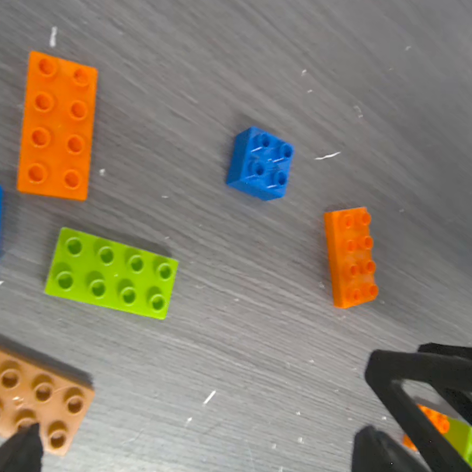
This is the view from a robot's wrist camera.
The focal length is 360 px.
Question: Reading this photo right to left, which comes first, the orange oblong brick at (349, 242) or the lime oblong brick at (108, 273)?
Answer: the orange oblong brick

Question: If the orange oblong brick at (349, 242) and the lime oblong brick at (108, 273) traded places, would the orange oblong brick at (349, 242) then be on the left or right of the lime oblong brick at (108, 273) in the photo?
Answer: left

